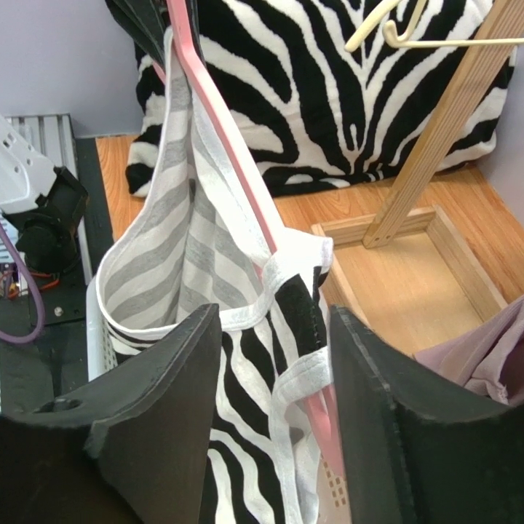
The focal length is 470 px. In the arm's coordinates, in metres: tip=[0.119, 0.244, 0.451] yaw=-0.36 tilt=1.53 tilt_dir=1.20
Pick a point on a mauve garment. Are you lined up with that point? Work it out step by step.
Mauve garment: at (497, 359)
Spot straight below the gripper: (198, 521)
Gap right in the image ~ 0.210 m
Gap up in the image ~ 0.082 m
Image right, in the arm's axes = (cos(yaw), sin(yaw)) = (cos(-0.36), sin(-0.36)) = (0.936, -0.352)
Image up, in the arm's axes = (-sin(yaw), cos(yaw)) = (0.352, 0.936)
Move = gap right * image right + gap up * image up = 0.210 * (0.936, -0.352) + 0.082 * (0.352, 0.936) = (0.225, 0.003) m
Target = tip + move = (0.119, 0.244) + (0.225, 0.003) = (0.344, 0.247) m
Length of the move = sqrt(0.225**2 + 0.003**2) = 0.225 m
Lined up (within 0.02 m)? 0.225 >= 0.02, so no
